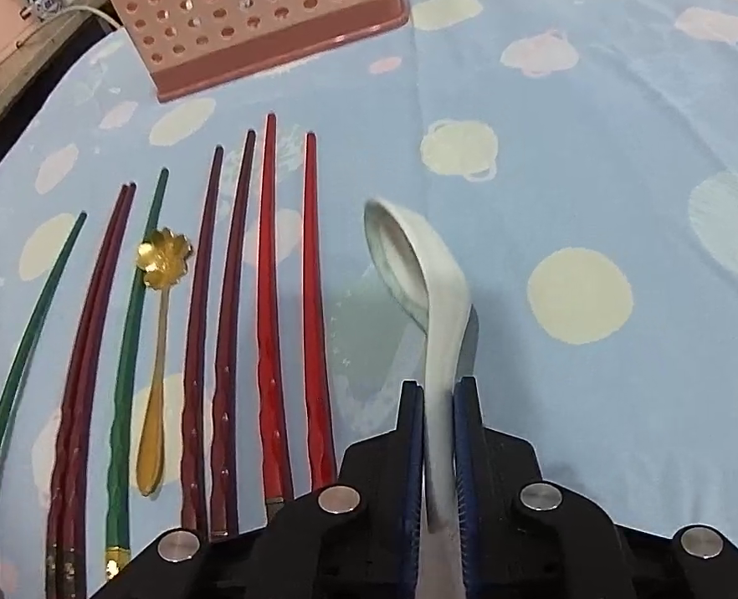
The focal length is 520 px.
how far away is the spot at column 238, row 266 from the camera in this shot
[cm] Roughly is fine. 21 centimeters
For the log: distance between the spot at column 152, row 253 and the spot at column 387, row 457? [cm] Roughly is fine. 17 centimeters
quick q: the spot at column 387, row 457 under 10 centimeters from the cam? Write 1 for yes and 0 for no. 1
